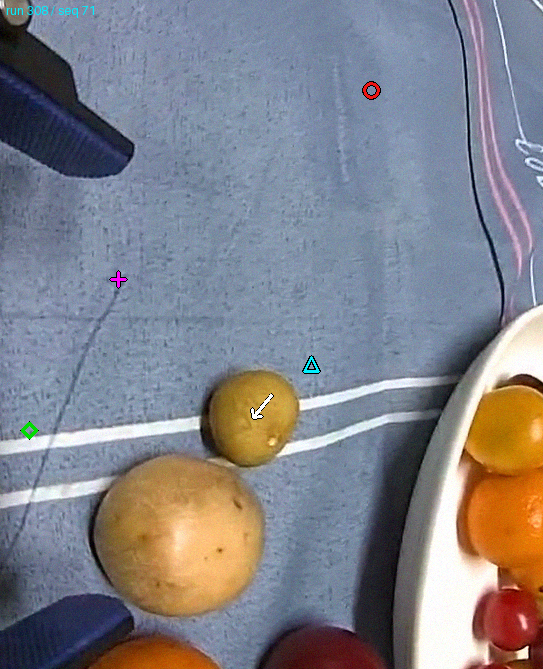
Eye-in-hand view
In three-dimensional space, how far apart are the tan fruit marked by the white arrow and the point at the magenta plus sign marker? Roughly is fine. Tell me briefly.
Around 2 in.
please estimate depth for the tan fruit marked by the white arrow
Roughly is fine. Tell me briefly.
Estimated at 6 in.
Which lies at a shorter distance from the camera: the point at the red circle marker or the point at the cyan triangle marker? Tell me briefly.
Going with the point at the cyan triangle marker.
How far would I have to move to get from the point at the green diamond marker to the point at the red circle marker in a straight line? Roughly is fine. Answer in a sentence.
They're about 8 in apart.
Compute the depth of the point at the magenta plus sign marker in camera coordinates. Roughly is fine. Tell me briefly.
6 in from the camera.
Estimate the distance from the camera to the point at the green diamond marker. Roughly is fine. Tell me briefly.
5 in or so.
